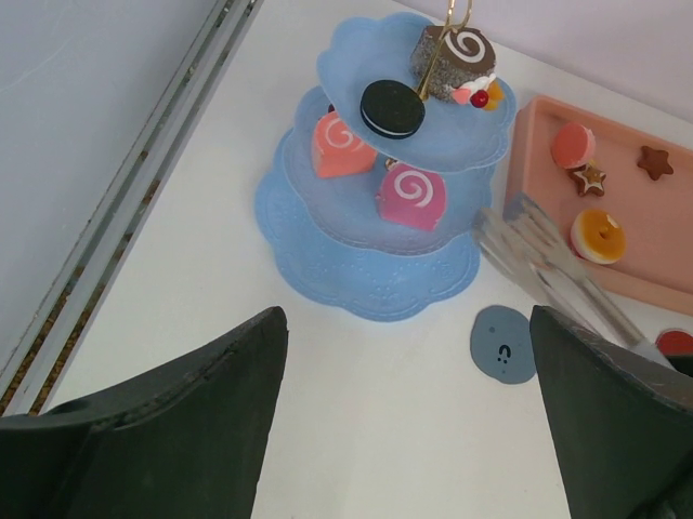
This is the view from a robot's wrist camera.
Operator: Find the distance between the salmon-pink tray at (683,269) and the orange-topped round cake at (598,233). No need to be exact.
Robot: Approximately 16 centimeters.
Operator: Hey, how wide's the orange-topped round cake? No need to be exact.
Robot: Approximately 7 centimeters.
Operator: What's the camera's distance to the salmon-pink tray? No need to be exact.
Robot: Approximately 60 centimeters.
